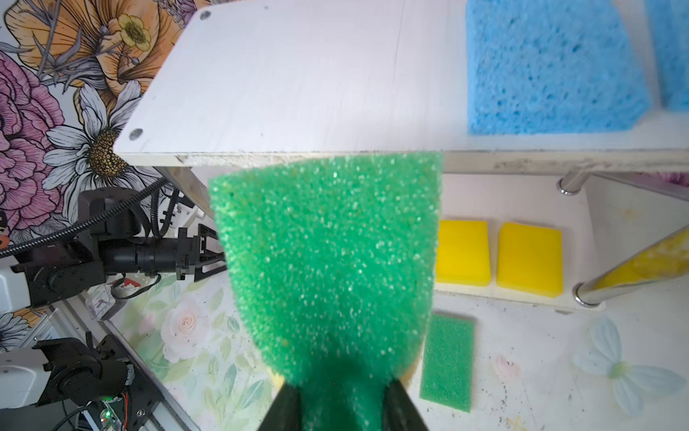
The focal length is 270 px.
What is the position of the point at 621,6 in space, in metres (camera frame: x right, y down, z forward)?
(0.176, -0.124, 0.184)

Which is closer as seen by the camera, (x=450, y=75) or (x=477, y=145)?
(x=477, y=145)

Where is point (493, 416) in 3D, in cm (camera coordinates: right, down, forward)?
(20.8, 26.3, 36.3)

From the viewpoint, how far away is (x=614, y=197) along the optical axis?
1.534ft

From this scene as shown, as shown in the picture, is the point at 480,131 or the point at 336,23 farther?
the point at 336,23

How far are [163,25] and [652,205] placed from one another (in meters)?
1.020

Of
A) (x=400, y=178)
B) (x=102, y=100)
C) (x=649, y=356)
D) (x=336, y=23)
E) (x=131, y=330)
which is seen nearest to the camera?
(x=400, y=178)

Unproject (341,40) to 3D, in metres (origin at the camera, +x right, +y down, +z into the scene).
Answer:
(-0.003, -0.136, 0.235)

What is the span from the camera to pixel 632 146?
139mm

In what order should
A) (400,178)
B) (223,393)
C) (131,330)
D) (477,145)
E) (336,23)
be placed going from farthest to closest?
1. (131,330)
2. (223,393)
3. (336,23)
4. (477,145)
5. (400,178)

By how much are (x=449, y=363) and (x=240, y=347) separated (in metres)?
0.360

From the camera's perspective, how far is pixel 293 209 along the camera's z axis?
0.072m

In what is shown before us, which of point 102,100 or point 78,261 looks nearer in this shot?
point 78,261

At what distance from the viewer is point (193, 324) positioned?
20.70 inches

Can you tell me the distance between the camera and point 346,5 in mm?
258

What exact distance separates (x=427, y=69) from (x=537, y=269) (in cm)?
30.3

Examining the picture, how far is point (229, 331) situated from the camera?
50.3cm

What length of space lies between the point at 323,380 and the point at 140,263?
475 millimetres

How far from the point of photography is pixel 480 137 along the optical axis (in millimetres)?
161

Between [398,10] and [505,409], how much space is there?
468mm

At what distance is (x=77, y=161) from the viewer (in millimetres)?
591

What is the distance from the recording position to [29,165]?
1.749 ft

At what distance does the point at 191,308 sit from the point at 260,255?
1.901ft
